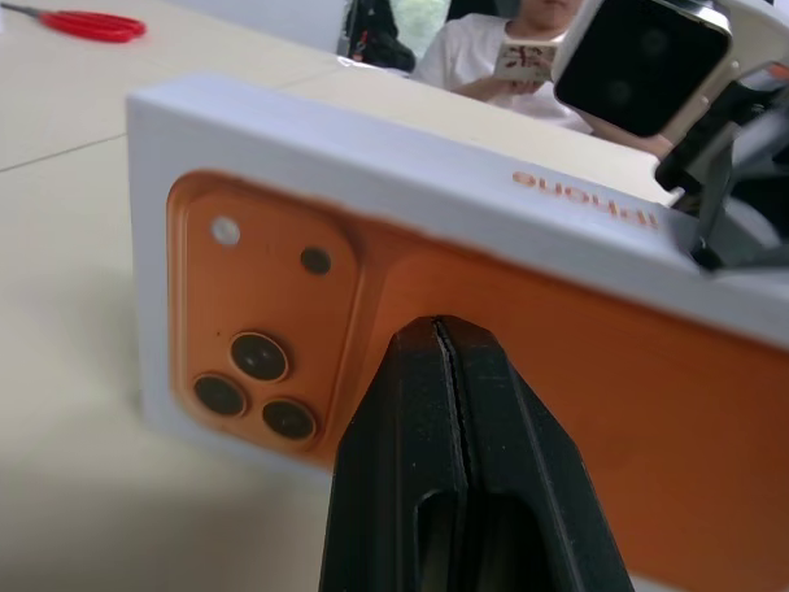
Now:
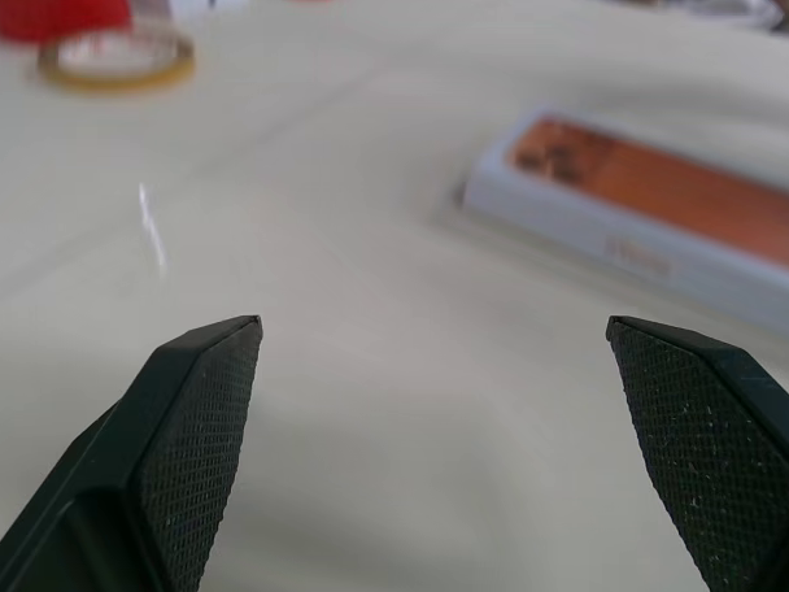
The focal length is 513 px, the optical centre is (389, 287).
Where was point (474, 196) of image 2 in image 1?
hidden
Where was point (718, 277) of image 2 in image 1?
hidden
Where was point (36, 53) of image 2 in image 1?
out of view
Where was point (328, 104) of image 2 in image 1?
[59, 160]
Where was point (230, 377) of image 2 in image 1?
on the gripper
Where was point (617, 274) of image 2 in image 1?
hidden
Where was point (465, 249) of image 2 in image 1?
hidden
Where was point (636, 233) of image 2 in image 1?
hidden
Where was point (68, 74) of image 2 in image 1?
out of view
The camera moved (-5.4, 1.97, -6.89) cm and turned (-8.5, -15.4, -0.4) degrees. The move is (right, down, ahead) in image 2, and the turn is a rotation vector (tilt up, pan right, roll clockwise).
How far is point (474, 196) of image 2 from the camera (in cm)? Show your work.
Same point in image 1: hidden, so can't triangulate
Depth ≈ 26.4 cm
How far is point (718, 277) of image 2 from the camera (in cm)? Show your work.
Same point in image 1: hidden, so can't triangulate
Depth ≈ 22.1 cm
